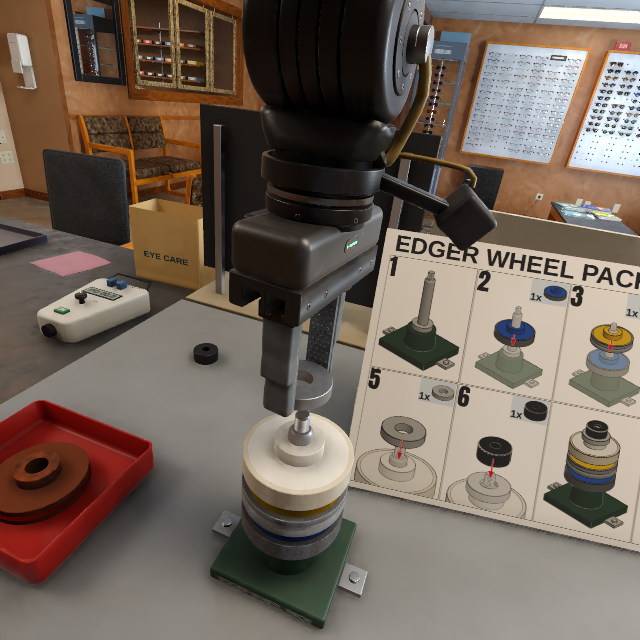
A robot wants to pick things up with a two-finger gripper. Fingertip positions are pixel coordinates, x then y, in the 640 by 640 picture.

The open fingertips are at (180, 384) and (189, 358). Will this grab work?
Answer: No

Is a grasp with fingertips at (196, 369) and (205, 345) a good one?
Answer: Yes

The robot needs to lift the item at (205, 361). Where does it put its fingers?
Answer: [[186, 357], [224, 356]]

